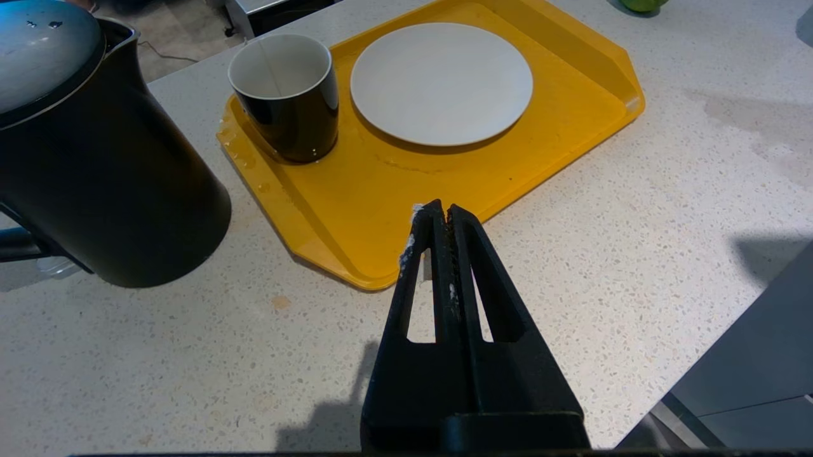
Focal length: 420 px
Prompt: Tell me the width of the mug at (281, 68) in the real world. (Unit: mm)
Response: 87 mm

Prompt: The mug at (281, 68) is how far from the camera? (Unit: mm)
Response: 412 mm

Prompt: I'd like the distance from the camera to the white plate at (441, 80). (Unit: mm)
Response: 492 mm

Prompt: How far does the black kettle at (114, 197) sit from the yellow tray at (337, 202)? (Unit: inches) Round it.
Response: 7 in

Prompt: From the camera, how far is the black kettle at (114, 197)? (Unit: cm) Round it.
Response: 30 cm

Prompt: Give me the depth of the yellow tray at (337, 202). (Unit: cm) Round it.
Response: 42 cm

